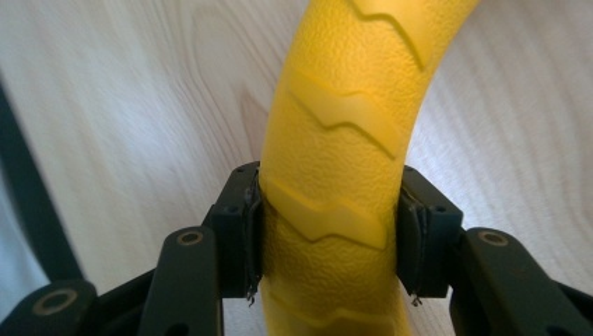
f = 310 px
> Is the spot at <309, 174> further away from the camera than the spot at <39, 247>?
No
> I want to know how far the spot at <39, 247> is from the spot at <379, 32>. Tell me briefly.
The distance is about 0.172 m.
> I need to know: is the spot at <362, 69> nearer the camera than the spot at <98, 30> is?
Yes
> What distance is there between the spot at <362, 69> and the spot at <46, 199>? Tell me briefly.
I'd say 0.156 m.
> When you look at this photo, can you tell me which of the two, the spot at <46, 199> or the spot at <379, 32>, is positioned farther away from the camera that took it? Tell me briefly.
Probably the spot at <46, 199>.
> Estimate the camera's range to the spot at <179, 294>. Tell me briefly.
Its depth is about 0.052 m.
> Find the real distance, not the image one, between the spot at <179, 294> and the spot at <98, 30>. Tell me briefly.
0.137 m
